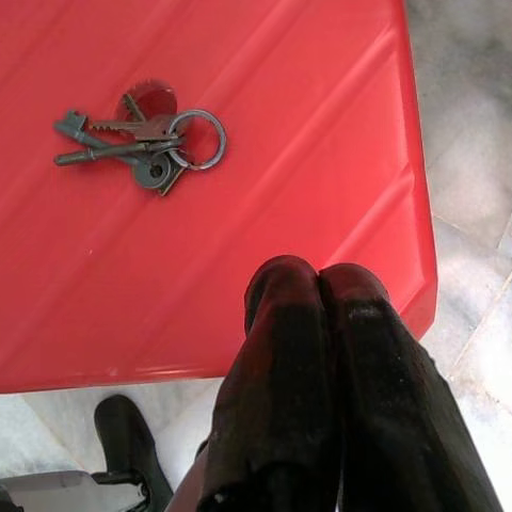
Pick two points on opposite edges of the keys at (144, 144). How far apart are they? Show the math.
Real size ≈ 8.0 cm
Opposite edges: (54, 125), (220, 161)
Apparent size = √((220 − 54)² + (161 − 125)²) = 170 px
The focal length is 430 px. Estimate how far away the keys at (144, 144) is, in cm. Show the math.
Depth = focal length × real size / apparent size = 430 × 8.0 / 170 = 20.2 cm
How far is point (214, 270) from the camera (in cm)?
19.2
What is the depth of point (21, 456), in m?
0.661
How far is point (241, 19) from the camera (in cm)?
19.5
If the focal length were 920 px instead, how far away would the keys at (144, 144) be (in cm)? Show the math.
Depth = focal length × real size / apparent size = 920 × 8.0 / 170 = 43.3 cm
